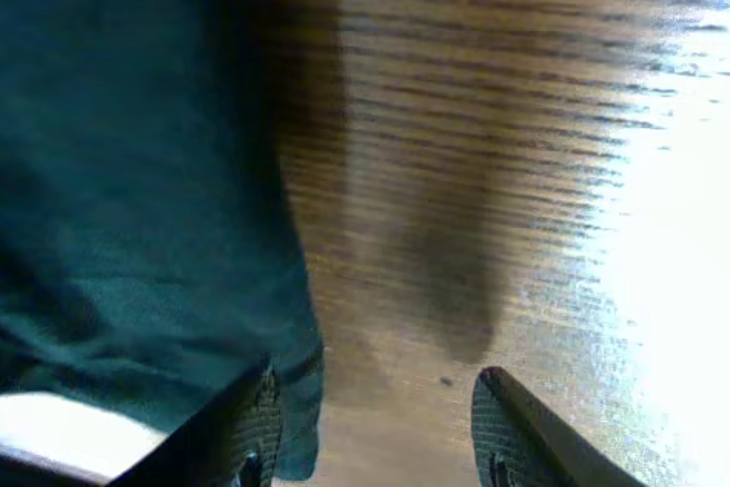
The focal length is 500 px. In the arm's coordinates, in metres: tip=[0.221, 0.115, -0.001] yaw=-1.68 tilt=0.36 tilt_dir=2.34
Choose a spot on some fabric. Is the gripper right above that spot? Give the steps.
Fabric: at (96, 273)
Spot straight below the gripper: (388, 339)
Error right in the image: about -0.057 m
Error up in the image: about 0.014 m
Image right, in the arm's axes = (cos(yaw), sin(yaw)) = (cos(-1.68), sin(-1.68)) = (-0.109, -0.994)
Image up, in the arm's axes = (-sin(yaw), cos(yaw)) = (0.994, -0.109)
Move = error right * image right + error up * image up = -0.057 * (-0.109, -0.994) + 0.014 * (0.994, -0.109) = (0.020, 0.055) m
Target = tip + move = (0.221, 0.115) + (0.020, 0.055) = (0.241, 0.170) m
Length of the move = sqrt(0.020^2 + 0.055^2) = 0.059 m
Lined up (within 0.02 m)? 0.059 >= 0.02, so no
